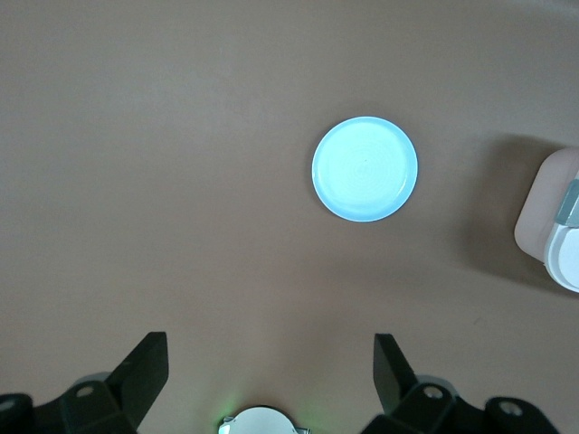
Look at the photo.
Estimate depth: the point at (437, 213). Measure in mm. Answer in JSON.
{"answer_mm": 647}
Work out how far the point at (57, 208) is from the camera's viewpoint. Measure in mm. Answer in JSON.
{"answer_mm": 683}
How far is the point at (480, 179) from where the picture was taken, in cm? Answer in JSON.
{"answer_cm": 63.1}
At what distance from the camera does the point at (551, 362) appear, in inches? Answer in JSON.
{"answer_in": 27.1}
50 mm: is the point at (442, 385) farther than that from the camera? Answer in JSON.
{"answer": true}
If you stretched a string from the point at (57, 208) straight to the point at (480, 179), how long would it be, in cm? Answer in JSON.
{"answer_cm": 80.6}
